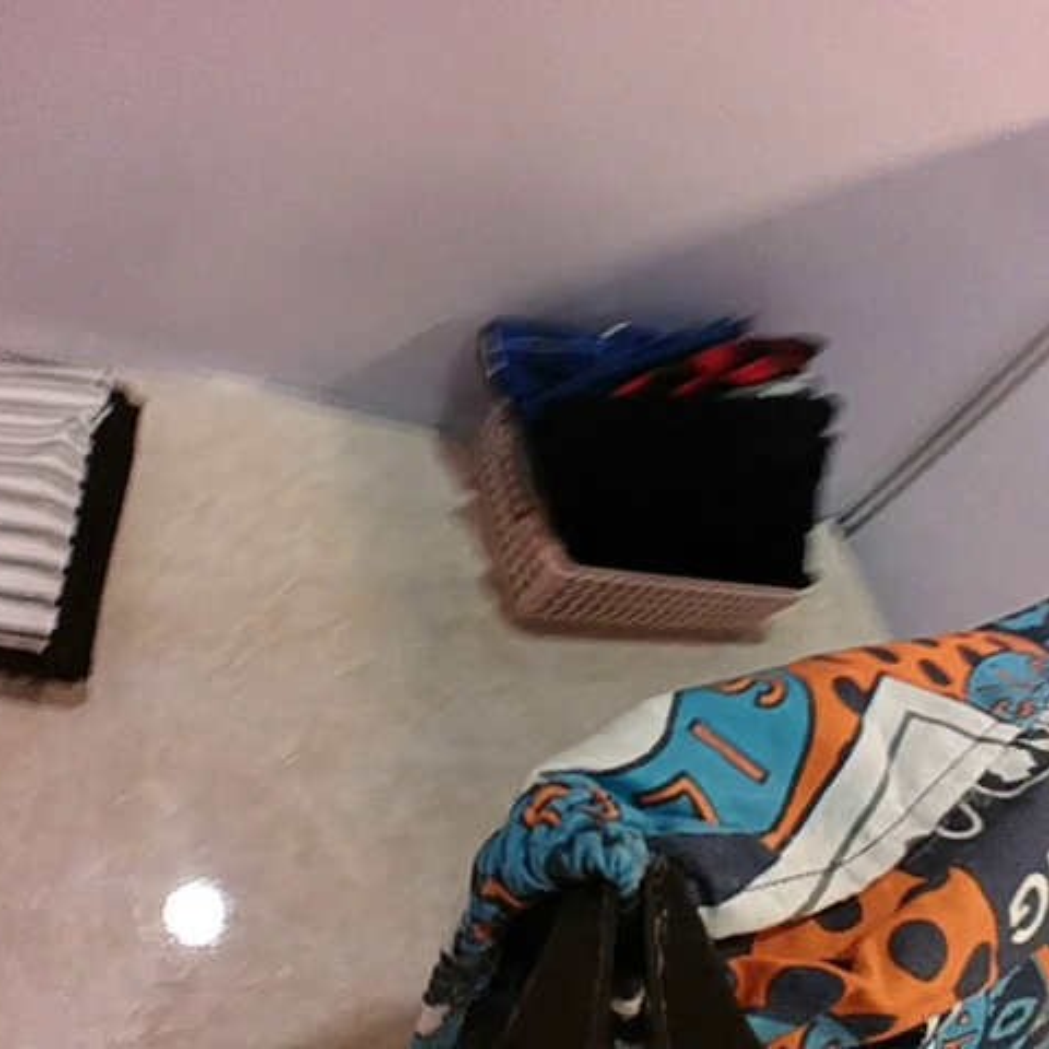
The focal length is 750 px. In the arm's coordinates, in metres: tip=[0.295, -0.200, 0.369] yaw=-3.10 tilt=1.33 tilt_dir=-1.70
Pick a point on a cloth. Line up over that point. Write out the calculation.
Cloth: pixel (929, 820)
Going straight down, the gripper lands at: (242, 1032)
Offset right in the picture ≈ 0.052 m
Offset up in the picture ≈ 0.016 m
Picture right, in the arm's axes = (cos(yaw), sin(yaw)) = (cos(-3.10), sin(-3.10)) = (-0.999, -0.042)
Picture up, in the arm's axes = (-sin(yaw), cos(yaw)) = (0.042, -0.999)
Move = offset right × picture right + offset up × picture up = 0.052 × (-0.999, -0.042) + 0.016 × (0.042, -0.999) = (-0.051, -0.018) m
Goal = tip + move = (0.295, -0.200) + (-0.051, -0.018) = (0.244, -0.218) m
Distance to move = √((-0.051)² + (-0.018)²) = 0.054 m
Lined up already (within 0.02 m)? 0.054 ≥ 0.02, so no
